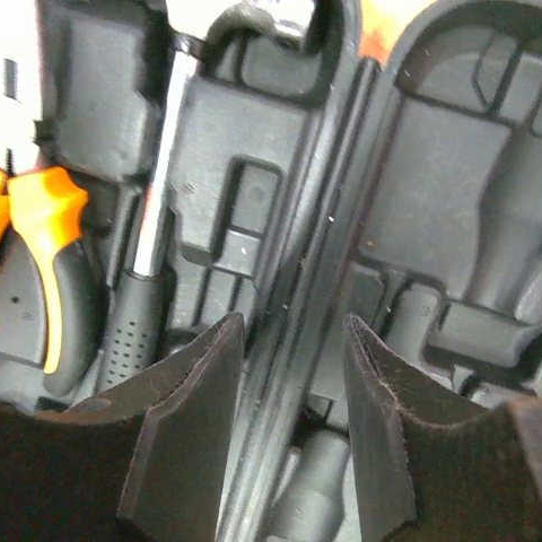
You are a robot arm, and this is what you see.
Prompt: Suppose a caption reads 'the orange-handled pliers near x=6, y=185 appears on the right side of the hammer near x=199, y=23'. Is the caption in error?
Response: Yes.

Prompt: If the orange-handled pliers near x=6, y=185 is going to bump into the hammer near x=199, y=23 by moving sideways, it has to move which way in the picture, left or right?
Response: Right.

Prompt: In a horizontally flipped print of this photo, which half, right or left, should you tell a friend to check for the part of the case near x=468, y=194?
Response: Left.

